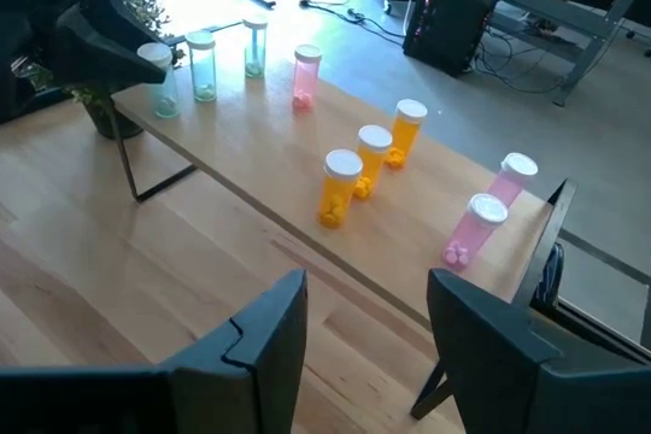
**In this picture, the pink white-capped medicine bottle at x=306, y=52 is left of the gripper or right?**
left

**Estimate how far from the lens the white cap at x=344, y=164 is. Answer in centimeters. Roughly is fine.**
27 cm

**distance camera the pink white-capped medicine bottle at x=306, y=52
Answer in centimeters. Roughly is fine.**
37 cm

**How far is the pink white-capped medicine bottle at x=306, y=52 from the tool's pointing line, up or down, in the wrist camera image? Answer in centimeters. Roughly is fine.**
up by 7 cm

